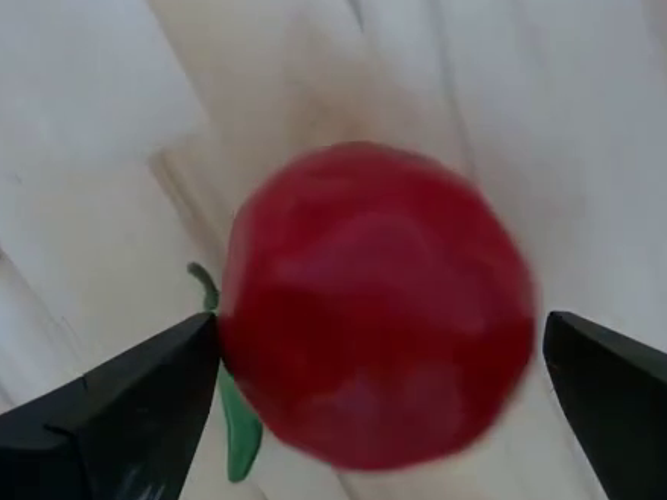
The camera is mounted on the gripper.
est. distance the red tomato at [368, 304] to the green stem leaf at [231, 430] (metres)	0.085
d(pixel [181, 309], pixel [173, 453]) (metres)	0.062
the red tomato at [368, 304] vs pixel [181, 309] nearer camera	red tomato at [368, 304]
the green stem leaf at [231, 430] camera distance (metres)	0.147
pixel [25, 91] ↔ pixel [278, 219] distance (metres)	0.084
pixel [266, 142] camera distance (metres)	0.128
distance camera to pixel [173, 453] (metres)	0.084
